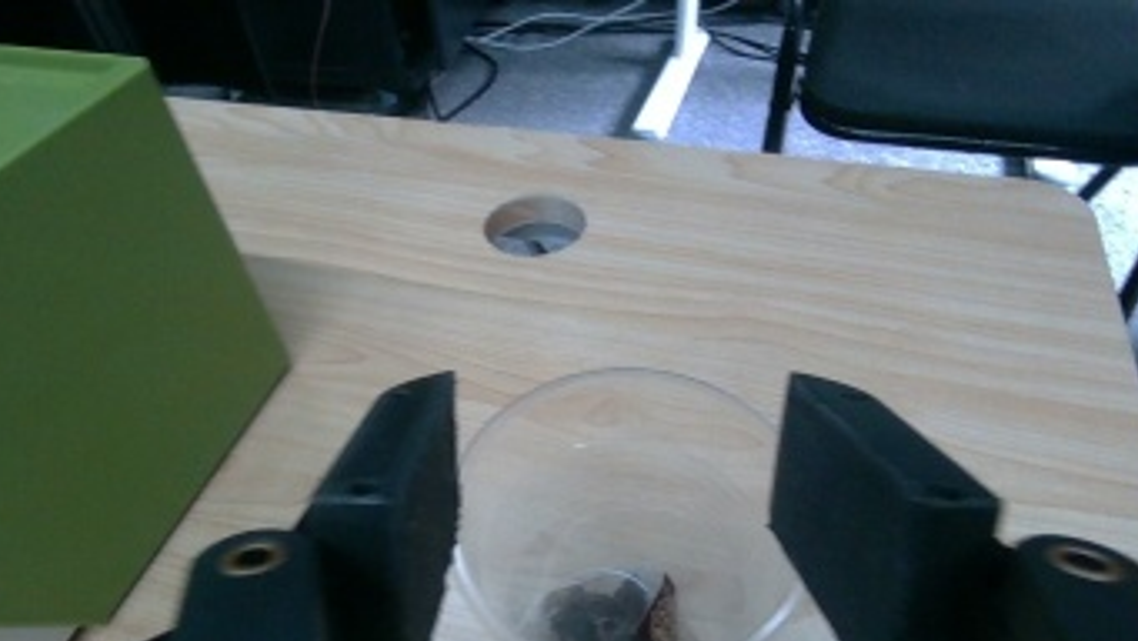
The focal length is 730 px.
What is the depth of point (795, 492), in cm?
9.7
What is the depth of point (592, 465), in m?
0.169
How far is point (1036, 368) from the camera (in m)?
0.271
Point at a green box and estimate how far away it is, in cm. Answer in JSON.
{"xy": [61, 358], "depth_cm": 19.7}
